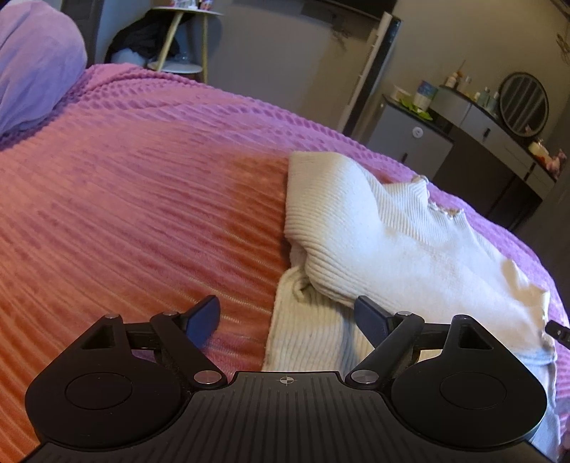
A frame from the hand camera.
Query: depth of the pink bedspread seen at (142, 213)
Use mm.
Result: Maybe 168 millimeters.
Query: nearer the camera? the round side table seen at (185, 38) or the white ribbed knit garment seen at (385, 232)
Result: It's the white ribbed knit garment.
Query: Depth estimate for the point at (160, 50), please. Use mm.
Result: It's roughly 1220 millimeters from the lens.
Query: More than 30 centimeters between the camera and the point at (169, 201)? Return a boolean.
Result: False
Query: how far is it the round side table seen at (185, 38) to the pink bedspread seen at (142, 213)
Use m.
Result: Somewhere around 1.883 meters.
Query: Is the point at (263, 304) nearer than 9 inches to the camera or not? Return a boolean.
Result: True
